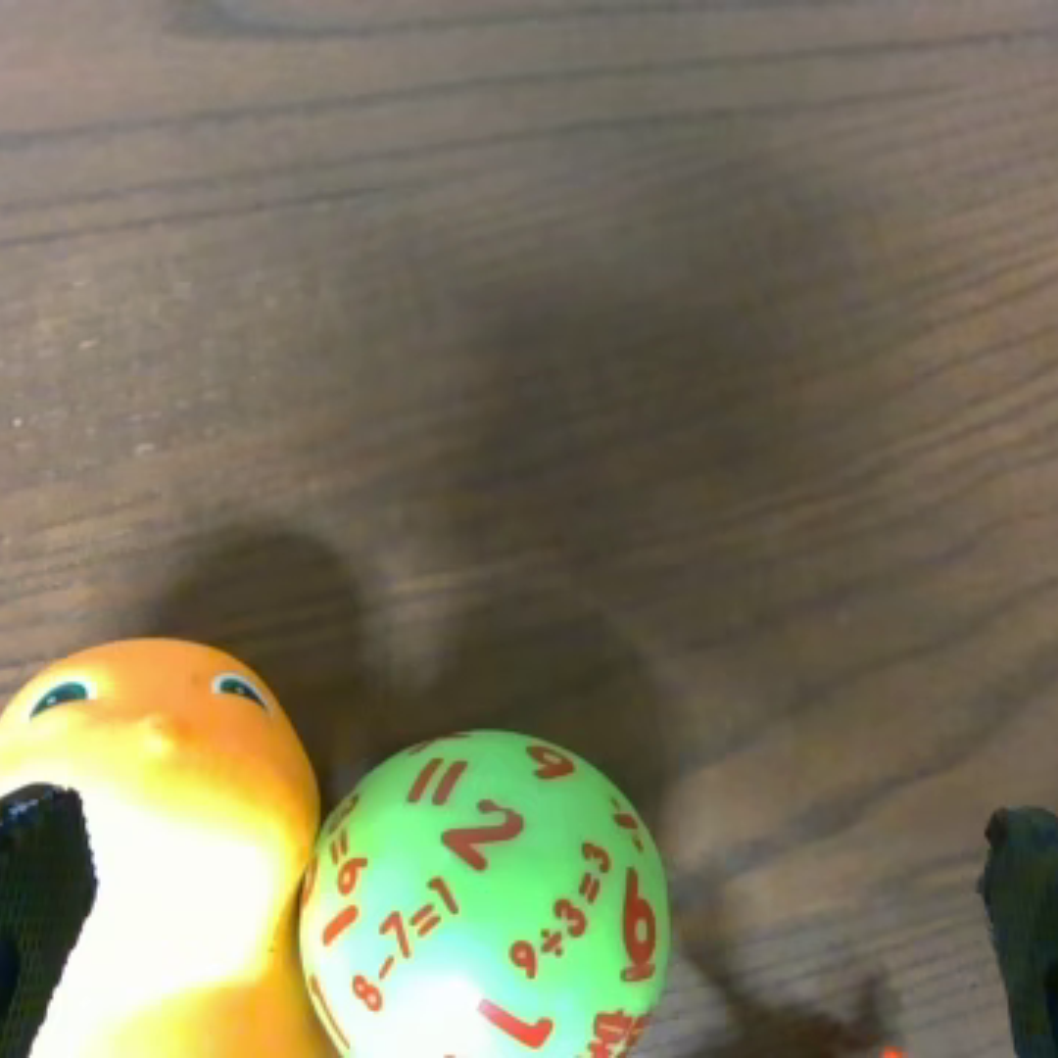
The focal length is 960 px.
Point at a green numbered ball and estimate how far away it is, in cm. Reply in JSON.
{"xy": [483, 927], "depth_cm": 14.4}
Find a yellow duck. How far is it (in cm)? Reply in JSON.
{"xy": [148, 724], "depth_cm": 15.6}
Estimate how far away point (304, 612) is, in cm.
22.2
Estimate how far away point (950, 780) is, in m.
0.211
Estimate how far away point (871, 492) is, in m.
0.228
